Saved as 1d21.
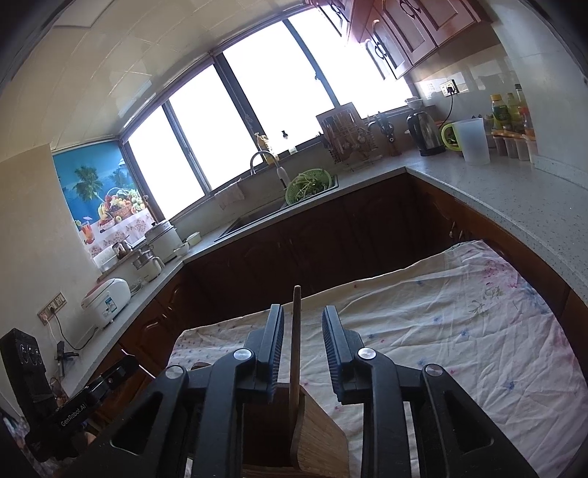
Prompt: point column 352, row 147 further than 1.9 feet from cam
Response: Yes

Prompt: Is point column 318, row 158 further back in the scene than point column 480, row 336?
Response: Yes

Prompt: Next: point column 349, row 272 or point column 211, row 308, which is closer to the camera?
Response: Point column 349, row 272

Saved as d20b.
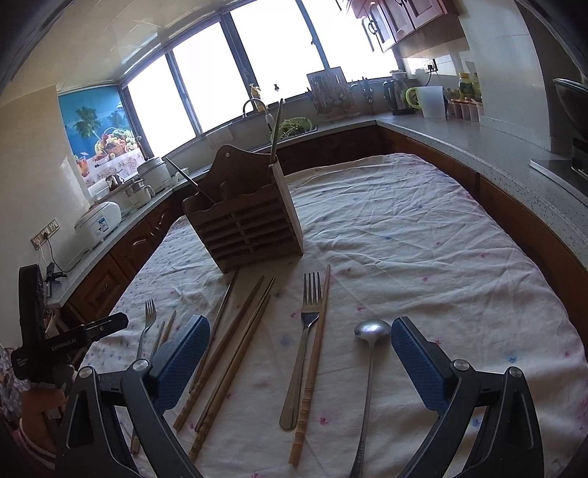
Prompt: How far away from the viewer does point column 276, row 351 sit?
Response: Approx. 0.7 feet

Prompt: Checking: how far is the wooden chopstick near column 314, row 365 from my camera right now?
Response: Approx. 0.6 feet

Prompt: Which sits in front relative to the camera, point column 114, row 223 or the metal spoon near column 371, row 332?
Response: The metal spoon near column 371, row 332

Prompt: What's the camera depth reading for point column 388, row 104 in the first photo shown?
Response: Approx. 4.7 feet

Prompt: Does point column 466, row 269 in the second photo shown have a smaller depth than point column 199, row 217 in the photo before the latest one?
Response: Yes

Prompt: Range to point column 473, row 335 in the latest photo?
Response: Approx. 0.5 feet

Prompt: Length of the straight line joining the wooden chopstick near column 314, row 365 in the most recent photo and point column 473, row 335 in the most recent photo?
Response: Approx. 0.5 feet

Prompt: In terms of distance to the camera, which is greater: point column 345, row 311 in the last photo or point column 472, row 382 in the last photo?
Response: Point column 345, row 311 in the last photo

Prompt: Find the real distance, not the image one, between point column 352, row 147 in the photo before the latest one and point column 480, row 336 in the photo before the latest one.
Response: Approx. 4.3 feet

